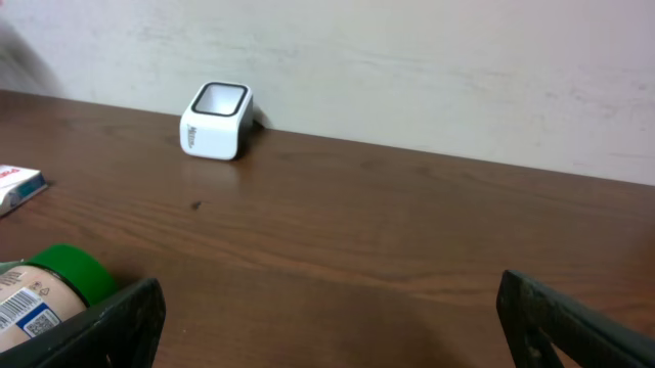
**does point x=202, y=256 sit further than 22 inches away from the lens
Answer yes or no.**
no

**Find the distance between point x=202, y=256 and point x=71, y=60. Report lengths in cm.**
approx. 56.7 centimetres

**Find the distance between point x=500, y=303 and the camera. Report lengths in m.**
approx. 0.095 metres

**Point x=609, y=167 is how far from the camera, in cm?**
approx. 57.3 centimetres

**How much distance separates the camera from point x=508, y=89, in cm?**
approx. 53.8 centimetres

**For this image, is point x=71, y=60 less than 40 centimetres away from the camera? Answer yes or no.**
no

